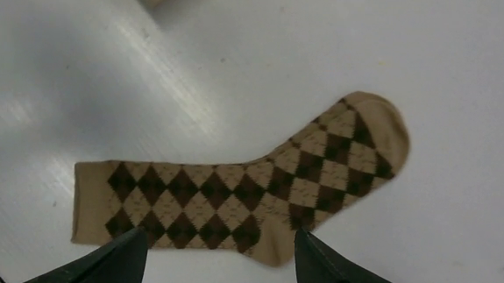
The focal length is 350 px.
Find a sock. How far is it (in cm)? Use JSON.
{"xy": [248, 208], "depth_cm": 31.5}
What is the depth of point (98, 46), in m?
0.316
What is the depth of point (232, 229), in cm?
31.4
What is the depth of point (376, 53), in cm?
33.4
